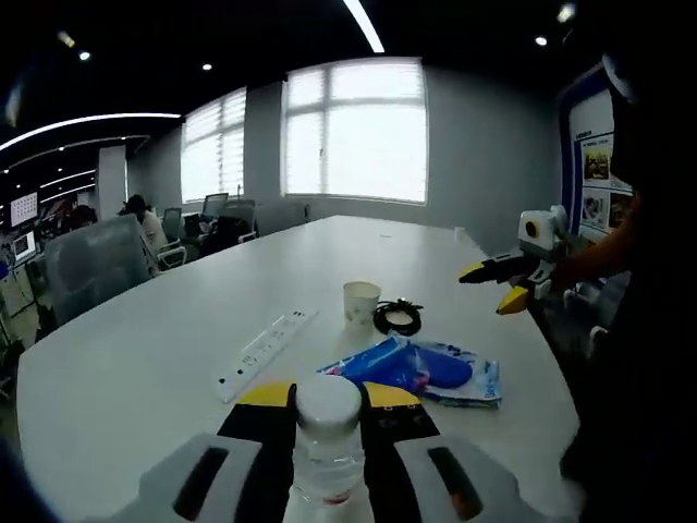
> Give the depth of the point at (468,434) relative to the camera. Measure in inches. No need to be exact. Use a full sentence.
The depth of the point at (468,434) is 8 in.
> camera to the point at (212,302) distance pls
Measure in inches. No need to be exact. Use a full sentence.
The distance from the camera to the point at (212,302) is 20 in.
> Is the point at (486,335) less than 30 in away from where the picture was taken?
yes
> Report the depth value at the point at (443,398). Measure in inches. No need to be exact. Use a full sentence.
In camera coordinates, the point at (443,398) has a depth of 11 in.
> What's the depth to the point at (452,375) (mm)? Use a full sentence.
From the viewpoint of this photo, the point at (452,375) is 300 mm away.
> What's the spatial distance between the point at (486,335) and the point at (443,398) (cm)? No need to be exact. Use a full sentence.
The distance of the point at (486,335) from the point at (443,398) is about 20 cm.
